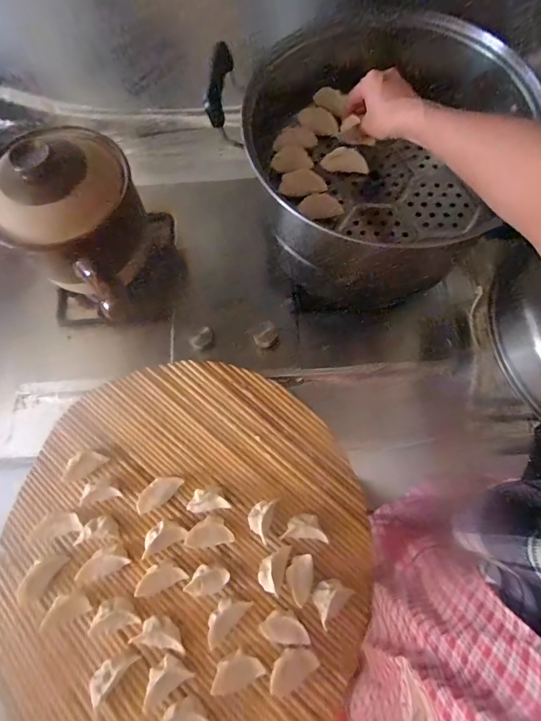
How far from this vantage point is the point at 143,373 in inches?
22.46

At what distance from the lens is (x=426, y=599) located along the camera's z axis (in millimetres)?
349

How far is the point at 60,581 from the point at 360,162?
704 mm

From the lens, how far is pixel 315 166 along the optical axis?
1.646 ft

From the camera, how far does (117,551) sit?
1.592 feet

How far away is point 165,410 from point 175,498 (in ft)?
0.424

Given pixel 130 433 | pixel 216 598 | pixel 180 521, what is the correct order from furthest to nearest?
1. pixel 130 433
2. pixel 180 521
3. pixel 216 598

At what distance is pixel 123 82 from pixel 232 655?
85.2cm

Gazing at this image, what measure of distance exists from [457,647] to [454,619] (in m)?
0.027

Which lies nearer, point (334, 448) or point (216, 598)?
point (216, 598)

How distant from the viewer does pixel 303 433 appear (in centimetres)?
54.6

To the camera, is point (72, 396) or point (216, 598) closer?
point (216, 598)

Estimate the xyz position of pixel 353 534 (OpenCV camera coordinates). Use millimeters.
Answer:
(115, 241, 501)

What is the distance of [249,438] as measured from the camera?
540 mm

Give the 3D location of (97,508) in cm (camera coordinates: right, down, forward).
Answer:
(-24.7, 21.2, 51.9)

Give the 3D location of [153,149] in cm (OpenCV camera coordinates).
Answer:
(-22.9, -41.2, 70.8)

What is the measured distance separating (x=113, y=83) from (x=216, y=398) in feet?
1.811

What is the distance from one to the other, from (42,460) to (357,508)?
47.5 centimetres

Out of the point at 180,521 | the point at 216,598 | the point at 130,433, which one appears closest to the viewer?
the point at 216,598

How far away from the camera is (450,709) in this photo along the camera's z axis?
21.5 centimetres

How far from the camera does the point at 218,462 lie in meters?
0.533

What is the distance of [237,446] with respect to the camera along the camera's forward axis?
0.538 m

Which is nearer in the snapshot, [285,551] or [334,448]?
[285,551]
